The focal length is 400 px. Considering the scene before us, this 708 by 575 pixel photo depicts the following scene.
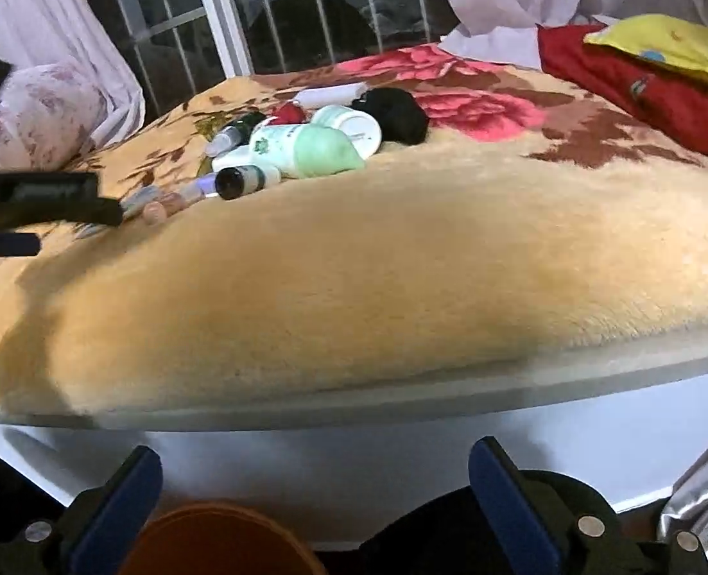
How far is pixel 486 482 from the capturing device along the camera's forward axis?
0.304 feet

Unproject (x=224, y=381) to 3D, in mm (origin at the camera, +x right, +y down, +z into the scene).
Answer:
(-58, 42, 167)

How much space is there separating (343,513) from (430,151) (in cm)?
34.3

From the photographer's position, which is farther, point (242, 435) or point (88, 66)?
point (88, 66)

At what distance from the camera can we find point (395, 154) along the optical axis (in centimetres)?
32.3

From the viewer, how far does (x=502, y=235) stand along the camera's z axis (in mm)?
160

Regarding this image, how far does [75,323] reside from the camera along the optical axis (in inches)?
7.03

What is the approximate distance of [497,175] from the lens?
0.203m

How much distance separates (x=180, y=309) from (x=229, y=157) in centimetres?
23.5

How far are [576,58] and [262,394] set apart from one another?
651 millimetres

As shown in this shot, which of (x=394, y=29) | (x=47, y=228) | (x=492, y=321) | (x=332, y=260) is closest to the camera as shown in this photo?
(x=492, y=321)

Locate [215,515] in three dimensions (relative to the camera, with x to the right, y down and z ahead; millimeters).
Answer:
(-133, 221, 320)

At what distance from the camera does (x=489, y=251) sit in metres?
0.156

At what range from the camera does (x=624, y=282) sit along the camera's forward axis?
0.460 feet

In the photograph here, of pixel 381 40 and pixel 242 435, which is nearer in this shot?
pixel 242 435

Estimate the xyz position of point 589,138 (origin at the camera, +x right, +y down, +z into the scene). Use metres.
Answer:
(0.242, -0.159, 0.332)

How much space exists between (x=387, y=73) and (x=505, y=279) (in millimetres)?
574

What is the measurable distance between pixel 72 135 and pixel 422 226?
762mm

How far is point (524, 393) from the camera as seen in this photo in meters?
0.184

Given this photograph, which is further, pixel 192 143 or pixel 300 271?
pixel 192 143

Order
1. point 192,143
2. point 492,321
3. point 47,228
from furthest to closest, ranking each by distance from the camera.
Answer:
1. point 192,143
2. point 47,228
3. point 492,321

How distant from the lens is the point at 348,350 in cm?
15.5

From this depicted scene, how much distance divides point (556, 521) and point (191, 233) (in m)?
0.206
